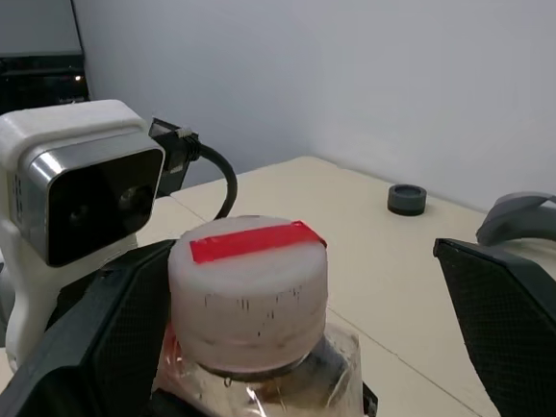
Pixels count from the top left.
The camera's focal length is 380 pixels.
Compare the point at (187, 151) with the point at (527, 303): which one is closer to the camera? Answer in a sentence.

Comparing how far the point at (187, 151) and the point at (527, 303) are from the camera, the nearer is the point at (527, 303).

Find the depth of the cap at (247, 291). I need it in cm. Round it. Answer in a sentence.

Along the camera's viewing axis, the cap at (247, 291) is 9 centimetres out.

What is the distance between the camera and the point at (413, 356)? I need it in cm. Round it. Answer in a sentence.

The z-distance from the camera to the point at (413, 356) is 36 centimetres.

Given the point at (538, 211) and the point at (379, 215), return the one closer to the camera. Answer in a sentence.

For the point at (538, 211) versus the point at (379, 215), closer to the camera is the point at (538, 211).

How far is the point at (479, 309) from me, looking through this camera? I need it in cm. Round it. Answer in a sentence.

The distance between the camera and the point at (479, 309) comes out to 8 centimetres.

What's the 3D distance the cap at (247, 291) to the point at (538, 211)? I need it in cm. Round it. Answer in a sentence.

The 3D distance between the cap at (247, 291) and the point at (538, 211) comes to 53 centimetres.

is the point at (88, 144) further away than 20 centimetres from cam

no

